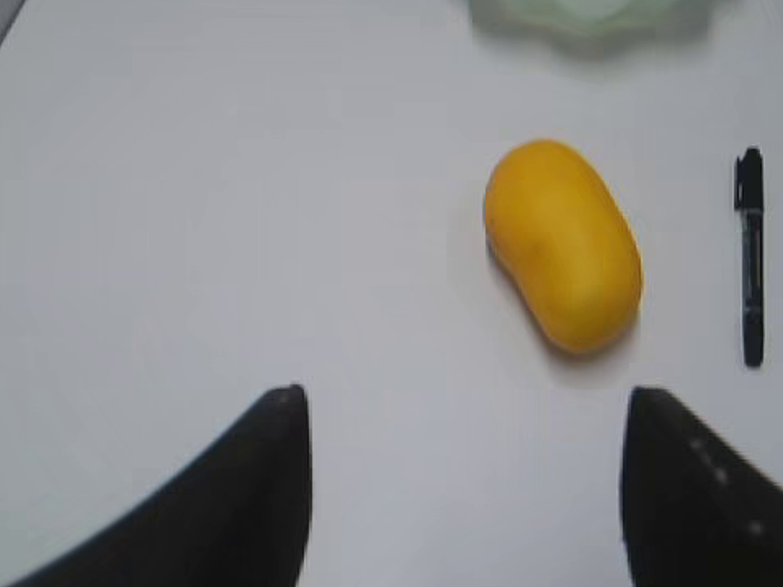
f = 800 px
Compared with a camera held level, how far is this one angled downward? 56 degrees
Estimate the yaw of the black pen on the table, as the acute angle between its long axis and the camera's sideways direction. 76 degrees
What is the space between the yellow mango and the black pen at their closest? 2 inches
